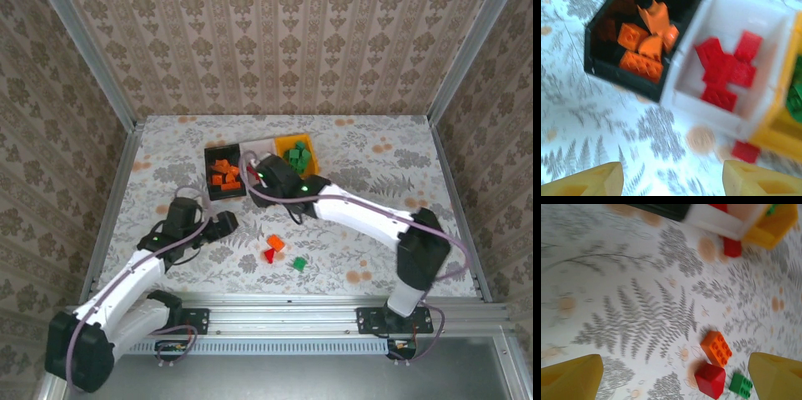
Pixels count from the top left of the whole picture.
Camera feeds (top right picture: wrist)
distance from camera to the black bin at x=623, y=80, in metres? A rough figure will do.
0.26 metres.
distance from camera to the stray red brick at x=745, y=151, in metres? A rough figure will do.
0.25 metres.
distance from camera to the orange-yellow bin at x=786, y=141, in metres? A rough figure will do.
0.23 metres.
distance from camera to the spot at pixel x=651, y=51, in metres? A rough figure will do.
0.28 metres.
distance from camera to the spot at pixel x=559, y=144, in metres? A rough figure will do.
0.27 metres.
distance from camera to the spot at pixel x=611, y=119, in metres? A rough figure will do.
0.28 metres.
